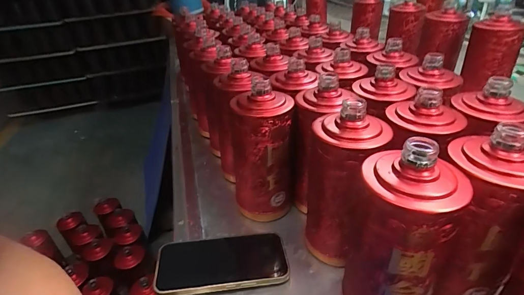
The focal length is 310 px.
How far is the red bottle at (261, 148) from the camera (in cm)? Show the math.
Endpoints: (261, 74), (261, 221)
Actual size ≈ 20.9 cm
Size in the image = 221 − 74 = 147 px
Depth = focal length × actual size / size in the image = 310 × 20.9 / 147 = 44.1 cm
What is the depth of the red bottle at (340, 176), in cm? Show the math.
Endpoints: (364, 99), (307, 249)
Actual size ≈ 18.8 cm
Size in the image = √((364 − 307)² + (249 − 99)²) = 160 px
Depth = focal length × actual size / size in the image = 310 × 18.8 / 160 = 36.4 cm
